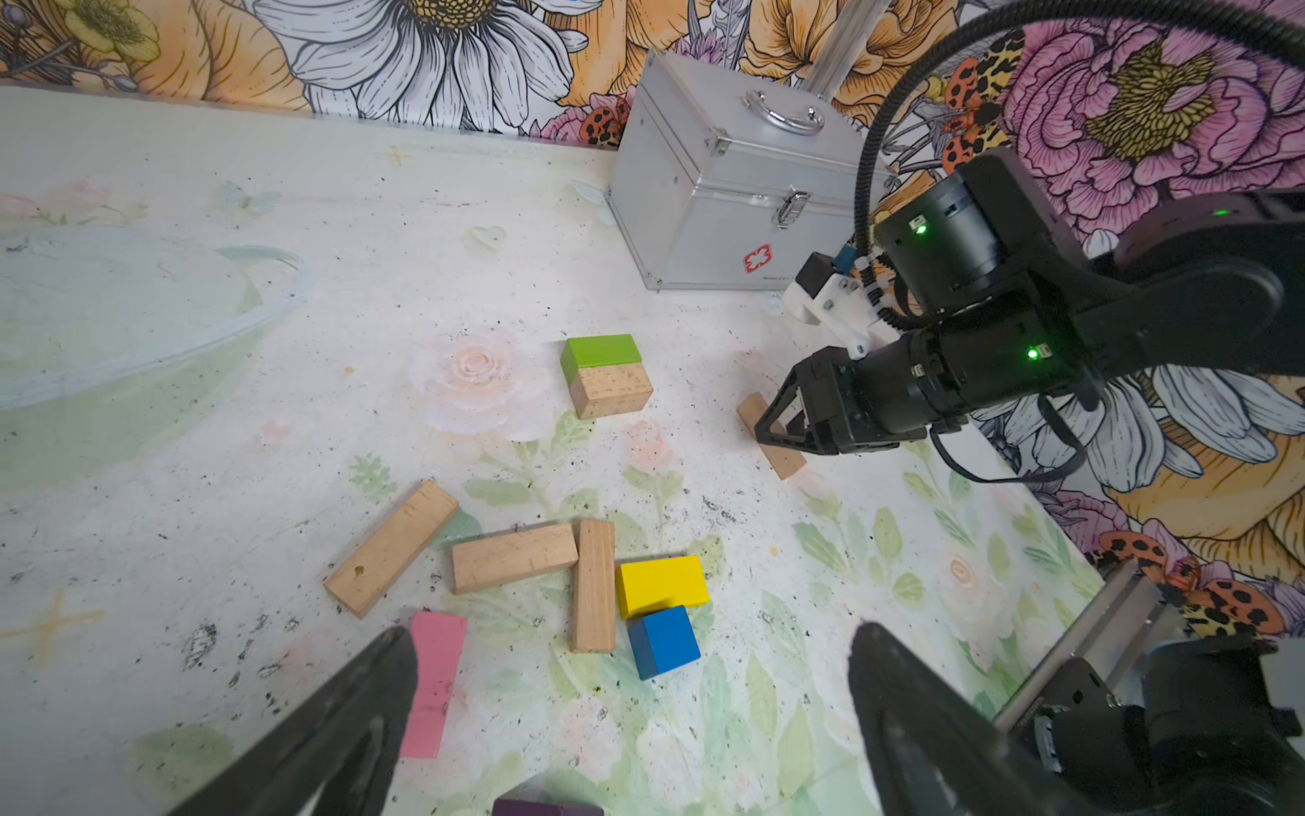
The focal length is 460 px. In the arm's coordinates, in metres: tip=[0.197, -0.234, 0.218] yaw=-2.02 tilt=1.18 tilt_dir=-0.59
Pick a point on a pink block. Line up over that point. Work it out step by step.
Pink block: pixel (437, 630)
Going straight down, the gripper lands at: (500, 747)
Gap right in the image ~ -0.044 m
Gap up in the image ~ 0.047 m
Image right, in the arm's axes = (cos(yaw), sin(yaw)) = (cos(-2.02), sin(-2.02)) = (-0.434, -0.901)
Image up, in the arm's axes = (-sin(yaw), cos(yaw)) = (0.901, -0.434)
Move = gap right * image right + gap up * image up = -0.044 * (-0.434, -0.901) + 0.047 * (0.901, -0.434) = (0.061, 0.019) m
New position = tip + move = (0.197, -0.234) + (0.061, 0.019) = (0.258, -0.215) m
Length of the move = sqrt(0.061**2 + 0.019**2) = 0.064 m
Already lined up (within 0.02 m)? 0.064 >= 0.02, so no
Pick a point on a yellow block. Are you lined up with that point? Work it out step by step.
Yellow block: pixel (654, 585)
Going straight down, the gripper lands at: (500, 747)
Gap right in the image ~ 0.083 m
Gap up in the image ~ 0.082 m
Image right, in the arm's axes = (cos(yaw), sin(yaw)) = (cos(-2.02), sin(-2.02)) = (-0.434, -0.901)
Image up, in the arm's axes = (-sin(yaw), cos(yaw)) = (0.901, -0.434)
Move = gap right * image right + gap up * image up = 0.083 * (-0.434, -0.901) + 0.082 * (0.901, -0.434) = (0.038, -0.110) m
New position = tip + move = (0.197, -0.234) + (0.038, -0.110) = (0.235, -0.344) m
Length of the move = sqrt(0.038**2 + (-0.110)**2) = 0.116 m
Lined up (within 0.02 m)? 0.116 >= 0.02, so no
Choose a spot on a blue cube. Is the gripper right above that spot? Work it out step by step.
Blue cube: pixel (663, 641)
Going straight down, the gripper lands at: (500, 747)
Gap right in the image ~ 0.083 m
Gap up in the image ~ 0.048 m
Image right, in the arm's axes = (cos(yaw), sin(yaw)) = (cos(-2.02), sin(-2.02)) = (-0.434, -0.901)
Image up, in the arm's axes = (-sin(yaw), cos(yaw)) = (0.901, -0.434)
Move = gap right * image right + gap up * image up = 0.083 * (-0.434, -0.901) + 0.048 * (0.901, -0.434) = (0.007, -0.096) m
New position = tip + move = (0.197, -0.234) + (0.007, -0.096) = (0.204, -0.330) m
Length of the move = sqrt(0.007**2 + (-0.096)**2) = 0.096 m
Lined up (within 0.02 m)? 0.096 >= 0.02, so no
